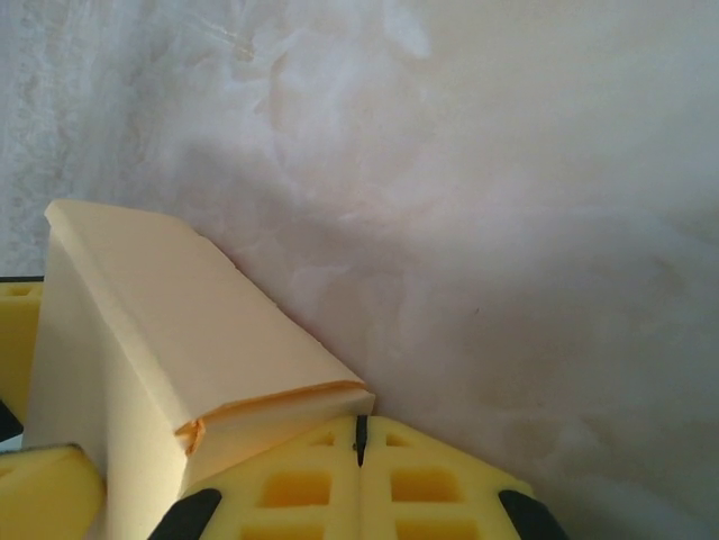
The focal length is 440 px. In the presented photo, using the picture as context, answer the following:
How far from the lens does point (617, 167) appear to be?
0.221 feet

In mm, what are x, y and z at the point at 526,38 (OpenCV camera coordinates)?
(30, -42, 78)

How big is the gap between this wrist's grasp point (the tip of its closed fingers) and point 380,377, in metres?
0.014

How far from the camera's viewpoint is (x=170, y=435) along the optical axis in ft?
0.231

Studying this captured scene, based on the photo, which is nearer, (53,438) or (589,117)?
(589,117)

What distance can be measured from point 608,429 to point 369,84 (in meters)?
0.085

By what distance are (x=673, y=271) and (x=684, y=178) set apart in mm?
13

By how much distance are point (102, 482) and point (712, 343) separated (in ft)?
0.378

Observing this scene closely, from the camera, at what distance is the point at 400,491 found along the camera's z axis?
7.1 cm

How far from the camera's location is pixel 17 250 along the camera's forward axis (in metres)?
0.381

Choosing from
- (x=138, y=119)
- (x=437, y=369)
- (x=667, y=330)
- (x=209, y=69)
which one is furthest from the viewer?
(x=138, y=119)

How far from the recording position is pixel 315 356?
9.9 centimetres

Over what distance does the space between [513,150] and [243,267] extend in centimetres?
8.9

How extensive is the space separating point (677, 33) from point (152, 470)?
109 millimetres

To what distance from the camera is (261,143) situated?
0.438 feet

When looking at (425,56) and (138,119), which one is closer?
(425,56)

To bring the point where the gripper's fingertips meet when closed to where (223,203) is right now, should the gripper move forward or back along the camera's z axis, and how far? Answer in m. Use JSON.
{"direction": "forward", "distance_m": 0.054}

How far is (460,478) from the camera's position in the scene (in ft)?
0.221

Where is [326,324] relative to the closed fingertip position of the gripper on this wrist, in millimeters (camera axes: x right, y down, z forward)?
(-9, -23, 17)

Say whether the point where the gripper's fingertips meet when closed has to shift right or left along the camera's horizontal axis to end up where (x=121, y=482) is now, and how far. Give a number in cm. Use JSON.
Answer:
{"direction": "left", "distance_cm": 5.0}

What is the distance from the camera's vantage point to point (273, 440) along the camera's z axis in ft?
0.260

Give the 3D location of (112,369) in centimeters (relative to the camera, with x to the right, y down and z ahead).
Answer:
(-4.9, 1.9, 8.8)

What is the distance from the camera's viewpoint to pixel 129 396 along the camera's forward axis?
82 millimetres

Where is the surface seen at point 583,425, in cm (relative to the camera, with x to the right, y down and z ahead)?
(3.5, 2.4, 6.9)

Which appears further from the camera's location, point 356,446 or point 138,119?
point 138,119

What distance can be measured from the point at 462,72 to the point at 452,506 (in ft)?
0.252

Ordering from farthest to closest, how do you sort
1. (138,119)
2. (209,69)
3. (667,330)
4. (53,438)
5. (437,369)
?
(138,119)
(209,69)
(53,438)
(437,369)
(667,330)
